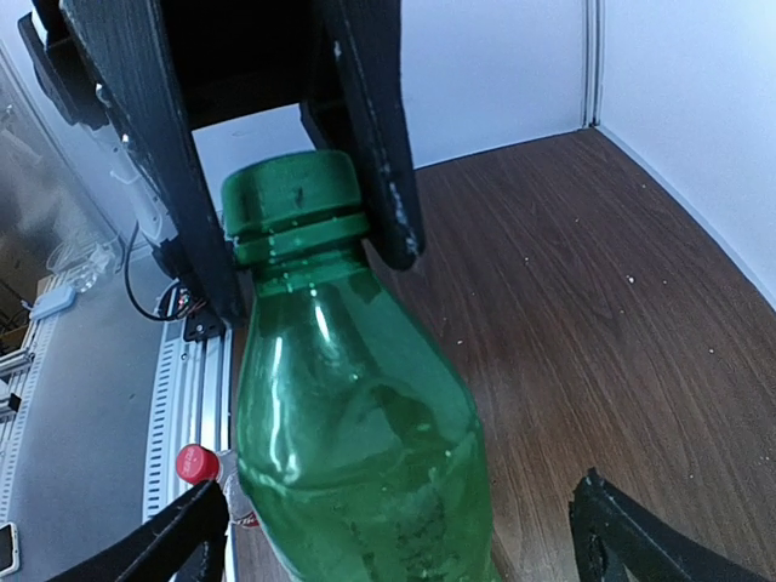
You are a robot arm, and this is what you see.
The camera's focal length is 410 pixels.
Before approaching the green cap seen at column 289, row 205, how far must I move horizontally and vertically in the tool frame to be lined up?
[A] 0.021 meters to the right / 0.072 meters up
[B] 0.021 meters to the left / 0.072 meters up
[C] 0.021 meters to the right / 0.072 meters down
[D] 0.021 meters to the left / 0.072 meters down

B

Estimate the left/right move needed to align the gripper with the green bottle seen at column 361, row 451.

0.007 meters to the left

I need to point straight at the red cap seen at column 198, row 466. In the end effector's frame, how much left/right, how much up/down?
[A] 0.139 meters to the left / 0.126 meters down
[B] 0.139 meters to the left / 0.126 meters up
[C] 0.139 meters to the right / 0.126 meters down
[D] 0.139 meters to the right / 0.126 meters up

A

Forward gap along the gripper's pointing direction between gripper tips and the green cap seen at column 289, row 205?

0.010 meters

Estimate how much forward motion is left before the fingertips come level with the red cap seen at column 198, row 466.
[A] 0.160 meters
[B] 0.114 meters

B

